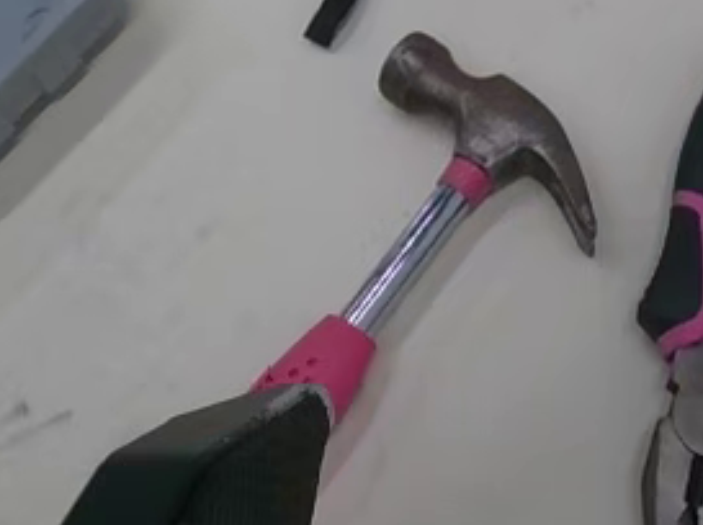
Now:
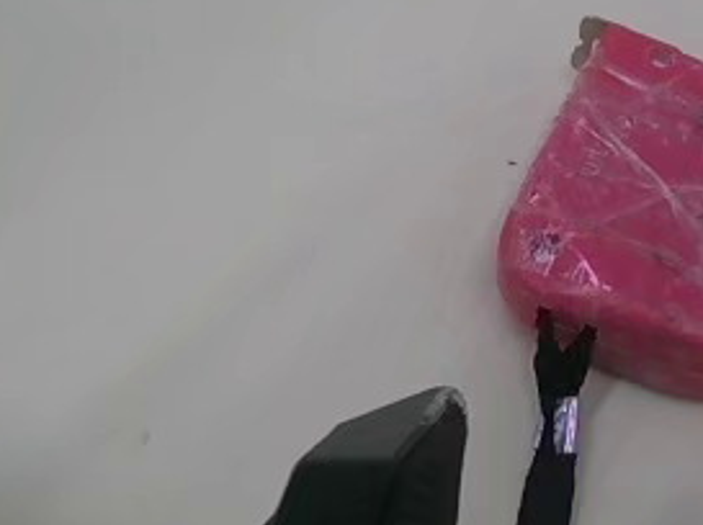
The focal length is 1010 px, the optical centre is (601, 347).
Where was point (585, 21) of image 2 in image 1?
out of view
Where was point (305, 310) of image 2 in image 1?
out of view
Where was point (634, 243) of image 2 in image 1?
out of view
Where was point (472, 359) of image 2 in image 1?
out of view
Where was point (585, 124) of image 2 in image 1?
out of view
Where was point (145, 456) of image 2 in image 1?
out of view
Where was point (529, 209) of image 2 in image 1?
out of view
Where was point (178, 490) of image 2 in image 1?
out of view
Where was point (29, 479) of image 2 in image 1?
out of view
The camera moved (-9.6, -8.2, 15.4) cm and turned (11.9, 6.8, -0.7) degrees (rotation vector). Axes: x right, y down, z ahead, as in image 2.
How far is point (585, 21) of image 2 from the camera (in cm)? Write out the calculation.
Match in image 1: out of view, so can't triangulate
Estimated depth ≈ 18.8 cm
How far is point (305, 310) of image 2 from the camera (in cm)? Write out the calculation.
Match in image 1: out of view, so can't triangulate
Estimated depth ≈ 15.8 cm
